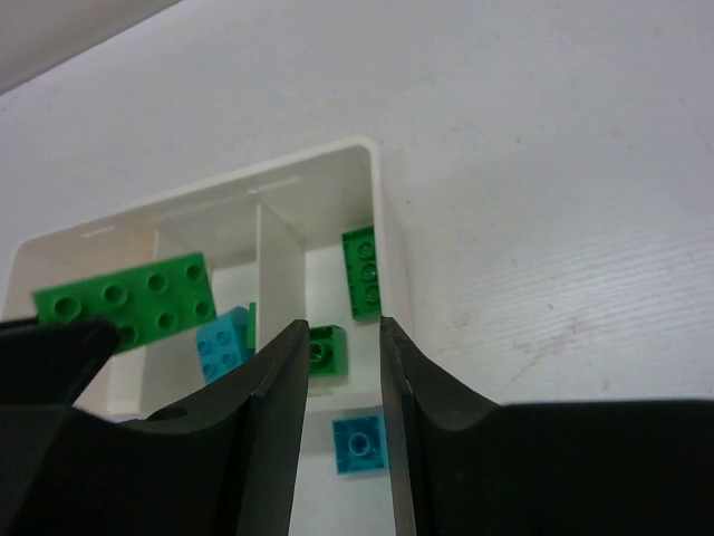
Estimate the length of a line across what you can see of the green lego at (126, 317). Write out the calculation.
Real size ≈ 2.8 cm
Endpoints: (116, 271), (134, 347)
Apparent size = √((134 - 116)² + (347 - 271)²) = 78 px
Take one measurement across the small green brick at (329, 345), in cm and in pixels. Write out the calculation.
Real size ≈ 3.2 cm
Endpoints: (329, 326), (329, 375)
Apparent size = 375 - 326 = 49 px
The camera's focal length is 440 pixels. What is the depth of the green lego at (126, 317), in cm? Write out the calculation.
Distance from the camera = focal length × real size / apparent size = 440 × 2.8 / 78 = 15.8 cm
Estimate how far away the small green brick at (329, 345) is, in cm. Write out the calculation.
Distance from the camera = focal length × real size / apparent size = 440 × 3.2 / 49 = 28.7 cm
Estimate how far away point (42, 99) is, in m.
0.559
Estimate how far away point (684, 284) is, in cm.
24.5
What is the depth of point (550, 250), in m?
0.277
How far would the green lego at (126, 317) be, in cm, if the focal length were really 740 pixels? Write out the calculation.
Distance from the camera = focal length × real size / apparent size = 740 × 2.8 / 78 = 26.6 cm
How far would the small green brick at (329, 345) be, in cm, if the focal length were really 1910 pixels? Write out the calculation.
Distance from the camera = focal length × real size / apparent size = 1910 × 3.2 / 49 = 124.7 cm
